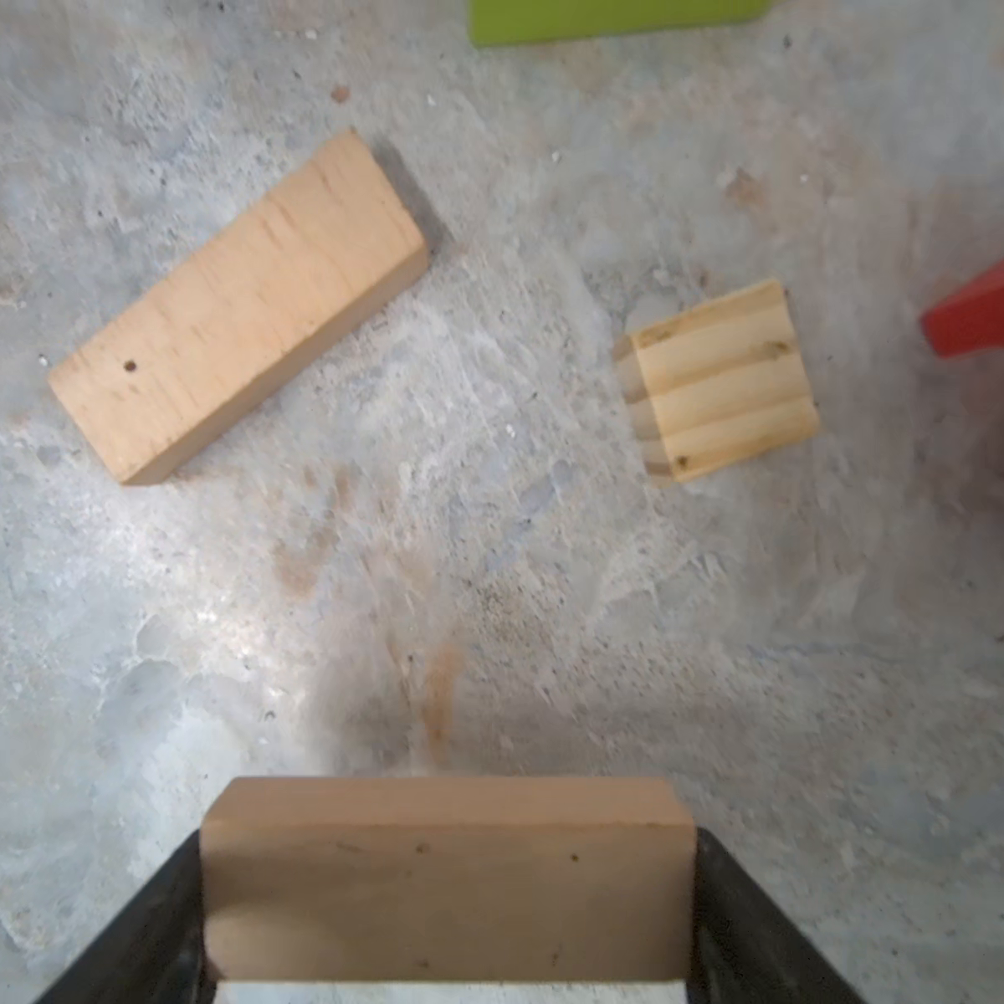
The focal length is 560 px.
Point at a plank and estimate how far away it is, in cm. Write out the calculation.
Position in the image: (325, 248)
Endpoints: (89, 443), (394, 192)
Apparent span = √((394 - 89)² + (443 - 192)²) = 395 px
True span ≈ 7.5 cm
Distance = focal length × true span / apparent span = 560 × 7.5 / 395 = 10.6 cm
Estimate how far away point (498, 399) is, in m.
0.12
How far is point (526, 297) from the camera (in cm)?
12.1
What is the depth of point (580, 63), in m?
0.12
